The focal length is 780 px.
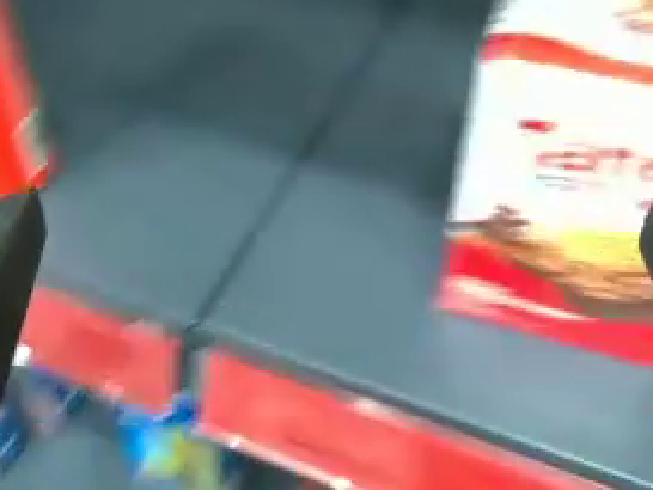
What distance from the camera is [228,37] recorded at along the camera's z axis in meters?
0.494

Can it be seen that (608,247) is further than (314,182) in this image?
No

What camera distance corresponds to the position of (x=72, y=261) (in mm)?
372

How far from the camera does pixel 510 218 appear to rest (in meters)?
0.301

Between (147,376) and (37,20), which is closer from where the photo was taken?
(147,376)

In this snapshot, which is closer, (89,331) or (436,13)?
(89,331)

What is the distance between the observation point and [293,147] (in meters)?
0.427

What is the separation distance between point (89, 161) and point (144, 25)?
0.129m

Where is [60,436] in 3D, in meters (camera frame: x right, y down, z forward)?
(-0.252, 0.182, 0.730)

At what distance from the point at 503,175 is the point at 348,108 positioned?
0.582 ft

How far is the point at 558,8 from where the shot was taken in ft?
0.882

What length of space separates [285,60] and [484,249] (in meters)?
0.217

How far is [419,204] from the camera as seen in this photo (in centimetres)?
40.0

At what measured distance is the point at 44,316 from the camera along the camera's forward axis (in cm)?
36.5

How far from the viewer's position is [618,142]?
0.262m

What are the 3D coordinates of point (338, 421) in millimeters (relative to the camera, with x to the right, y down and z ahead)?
(5, 74, 328)

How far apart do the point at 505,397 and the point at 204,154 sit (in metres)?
0.206

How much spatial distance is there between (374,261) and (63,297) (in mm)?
147

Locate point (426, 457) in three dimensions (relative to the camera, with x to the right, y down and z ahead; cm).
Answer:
(4.0, 8.6, 31.7)

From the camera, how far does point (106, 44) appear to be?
490 millimetres

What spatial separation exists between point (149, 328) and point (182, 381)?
0.029 metres
